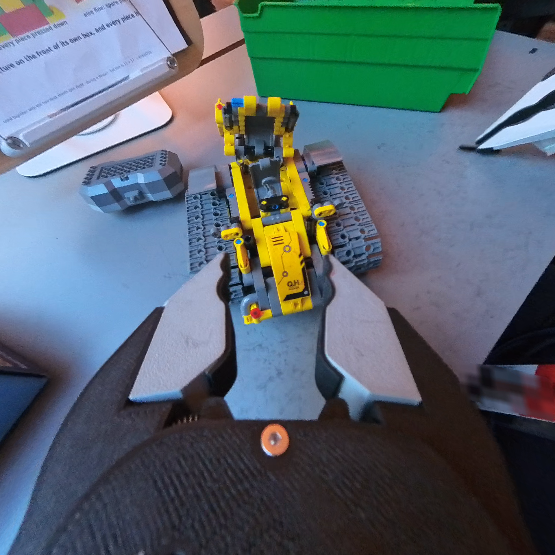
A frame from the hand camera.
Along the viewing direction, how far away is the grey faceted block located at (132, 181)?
~24.4 centimeters.
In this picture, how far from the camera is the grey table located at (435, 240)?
~23.2 centimeters.
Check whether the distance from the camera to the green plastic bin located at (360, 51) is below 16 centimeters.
No.
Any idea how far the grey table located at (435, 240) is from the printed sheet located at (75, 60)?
~41.4 centimeters.
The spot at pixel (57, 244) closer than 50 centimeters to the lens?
Yes.
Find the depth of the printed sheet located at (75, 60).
~24.2 centimeters.
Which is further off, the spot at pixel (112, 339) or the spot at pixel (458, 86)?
The spot at pixel (458, 86).
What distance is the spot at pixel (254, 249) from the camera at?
~16.9 centimeters.
